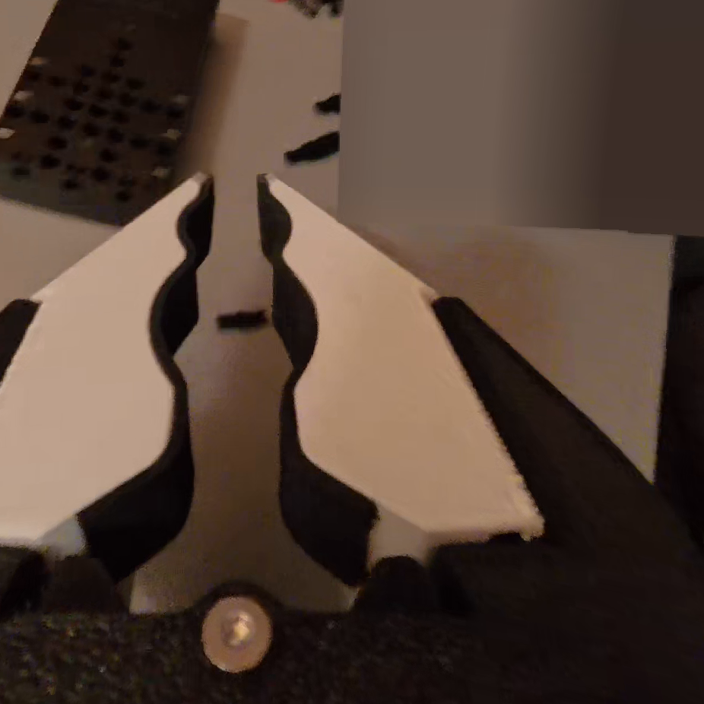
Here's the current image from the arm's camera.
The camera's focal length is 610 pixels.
What's the distance from my viewpoint to the spot at <88, 133>? Tell me briefly. Answer: Looks like 0.177 m.
Tell me the distance from the camera to the black perforated box at <108, 82>. Answer in a sentence. Answer: The black perforated box at <108, 82> sits about 0.181 m away.
What's the front-to-back distance from the spot at <188, 589> to the small black pin at <240, 319>, relative to the camera? Tell me briefly. Answer: 0.025 m, approximately.
